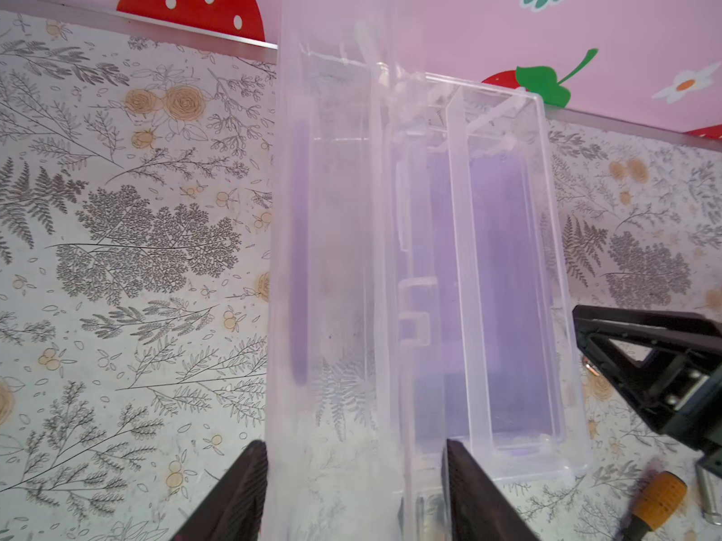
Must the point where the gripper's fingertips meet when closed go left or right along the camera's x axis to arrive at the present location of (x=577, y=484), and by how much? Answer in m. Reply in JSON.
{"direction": "right", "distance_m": 0.247}

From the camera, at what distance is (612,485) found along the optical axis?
34.5 centimetres

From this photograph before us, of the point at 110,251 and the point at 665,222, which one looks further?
the point at 665,222

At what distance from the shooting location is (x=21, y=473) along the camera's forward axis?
0.230 meters

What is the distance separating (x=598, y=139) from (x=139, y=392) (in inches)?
25.21

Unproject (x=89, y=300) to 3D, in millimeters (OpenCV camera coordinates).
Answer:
(-243, 25, 266)

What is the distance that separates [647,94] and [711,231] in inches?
8.56

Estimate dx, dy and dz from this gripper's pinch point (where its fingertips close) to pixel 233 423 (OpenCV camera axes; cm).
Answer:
(-11.5, 7.7, 17.9)

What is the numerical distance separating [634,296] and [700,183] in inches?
9.47

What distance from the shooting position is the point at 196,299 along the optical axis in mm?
287

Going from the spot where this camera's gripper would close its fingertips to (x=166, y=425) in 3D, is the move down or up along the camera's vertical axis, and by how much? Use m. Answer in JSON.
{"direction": "down", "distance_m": 0.073}

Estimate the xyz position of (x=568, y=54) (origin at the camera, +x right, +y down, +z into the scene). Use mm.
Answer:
(263, -255, 399)

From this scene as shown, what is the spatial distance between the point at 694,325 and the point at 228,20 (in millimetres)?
516

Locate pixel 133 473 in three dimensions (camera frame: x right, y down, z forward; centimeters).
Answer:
(-19.3, 16.1, 24.7)

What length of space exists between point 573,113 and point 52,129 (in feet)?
2.120

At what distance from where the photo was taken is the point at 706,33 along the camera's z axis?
1.235ft

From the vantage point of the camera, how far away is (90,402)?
250 mm

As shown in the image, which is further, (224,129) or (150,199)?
(224,129)

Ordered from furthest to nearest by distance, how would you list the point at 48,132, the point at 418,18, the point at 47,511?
1. the point at 418,18
2. the point at 48,132
3. the point at 47,511

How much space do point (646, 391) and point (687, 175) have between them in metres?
0.462

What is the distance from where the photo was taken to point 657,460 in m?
0.366

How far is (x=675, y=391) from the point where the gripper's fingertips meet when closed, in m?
0.238

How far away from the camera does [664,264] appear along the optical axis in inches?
17.14

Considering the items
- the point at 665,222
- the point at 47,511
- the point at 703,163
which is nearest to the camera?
the point at 47,511

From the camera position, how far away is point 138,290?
0.277 meters

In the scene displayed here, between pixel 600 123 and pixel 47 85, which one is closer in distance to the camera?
pixel 47 85

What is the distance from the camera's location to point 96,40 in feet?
1.040
